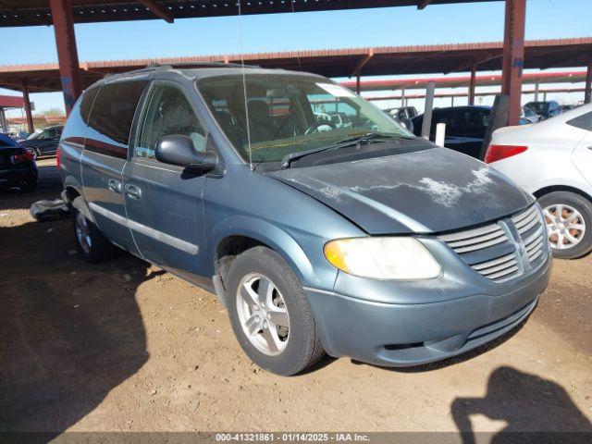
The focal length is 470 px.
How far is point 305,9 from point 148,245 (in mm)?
11342

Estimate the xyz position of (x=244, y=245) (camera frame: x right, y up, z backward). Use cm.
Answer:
(-32, -15, -293)

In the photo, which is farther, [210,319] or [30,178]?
[30,178]

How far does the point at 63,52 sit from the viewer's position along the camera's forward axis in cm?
1103

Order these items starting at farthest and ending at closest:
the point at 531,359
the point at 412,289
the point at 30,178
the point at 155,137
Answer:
the point at 30,178 → the point at 155,137 → the point at 531,359 → the point at 412,289

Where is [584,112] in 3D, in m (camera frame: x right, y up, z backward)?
(2.76, 1.05, -4.48)

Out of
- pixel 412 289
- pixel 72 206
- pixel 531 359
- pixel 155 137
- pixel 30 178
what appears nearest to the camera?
pixel 412 289

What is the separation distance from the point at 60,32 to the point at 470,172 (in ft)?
36.7

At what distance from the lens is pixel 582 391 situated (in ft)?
8.42

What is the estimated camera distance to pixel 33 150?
21266 mm

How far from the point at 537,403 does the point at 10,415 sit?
2.84 m

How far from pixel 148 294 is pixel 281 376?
73.9 inches

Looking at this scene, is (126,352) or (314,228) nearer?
(314,228)

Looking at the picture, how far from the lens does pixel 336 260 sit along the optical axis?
2.28 meters

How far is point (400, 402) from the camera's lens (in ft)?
8.34

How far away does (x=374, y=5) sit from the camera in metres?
12.5

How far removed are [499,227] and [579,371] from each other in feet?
3.47

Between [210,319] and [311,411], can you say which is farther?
[210,319]

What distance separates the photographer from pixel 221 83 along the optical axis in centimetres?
334

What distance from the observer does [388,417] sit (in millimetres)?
2428

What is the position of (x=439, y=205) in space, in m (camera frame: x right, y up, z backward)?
(0.75, 0.08, -2.44)

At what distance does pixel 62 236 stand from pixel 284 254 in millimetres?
5064

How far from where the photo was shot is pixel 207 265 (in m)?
3.06
